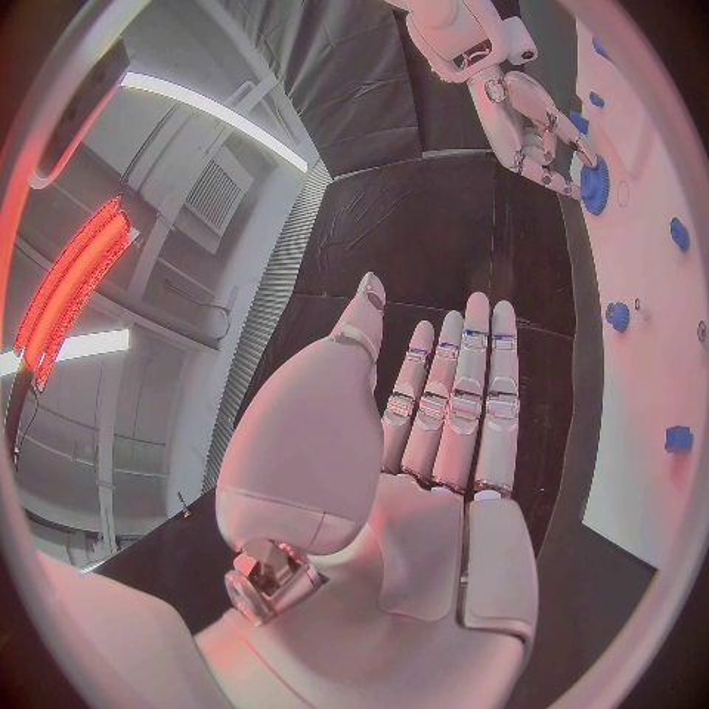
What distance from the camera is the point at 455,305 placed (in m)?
0.67

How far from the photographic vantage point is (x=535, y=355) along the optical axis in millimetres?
500

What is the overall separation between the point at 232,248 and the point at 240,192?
1.534 ft

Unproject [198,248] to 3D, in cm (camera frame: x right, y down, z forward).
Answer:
(-138.9, -76.8, 133.0)

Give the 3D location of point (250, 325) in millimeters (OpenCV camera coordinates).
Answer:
(-773, -189, 1323)

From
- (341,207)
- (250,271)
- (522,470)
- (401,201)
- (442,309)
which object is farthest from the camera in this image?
(250,271)

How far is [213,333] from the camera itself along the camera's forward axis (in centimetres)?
142.2

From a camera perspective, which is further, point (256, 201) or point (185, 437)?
point (256, 201)

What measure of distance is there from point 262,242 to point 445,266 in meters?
1.54

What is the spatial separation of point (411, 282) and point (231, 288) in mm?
1499

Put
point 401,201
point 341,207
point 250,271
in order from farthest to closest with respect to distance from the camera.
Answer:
point 250,271
point 341,207
point 401,201

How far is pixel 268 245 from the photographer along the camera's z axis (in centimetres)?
153.7

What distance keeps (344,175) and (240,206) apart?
1127mm

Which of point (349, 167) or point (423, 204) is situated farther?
point (349, 167)

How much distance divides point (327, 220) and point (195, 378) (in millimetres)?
1435

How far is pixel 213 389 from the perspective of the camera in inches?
51.49

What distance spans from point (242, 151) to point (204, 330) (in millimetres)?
1471

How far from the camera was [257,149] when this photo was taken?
1507 mm

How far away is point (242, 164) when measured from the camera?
1447 mm

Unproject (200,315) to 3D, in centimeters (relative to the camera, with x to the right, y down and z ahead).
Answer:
(-138.4, -30.3, 143.1)

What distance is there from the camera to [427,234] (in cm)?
78.7

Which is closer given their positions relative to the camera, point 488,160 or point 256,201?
point 488,160

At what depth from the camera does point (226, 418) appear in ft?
3.92
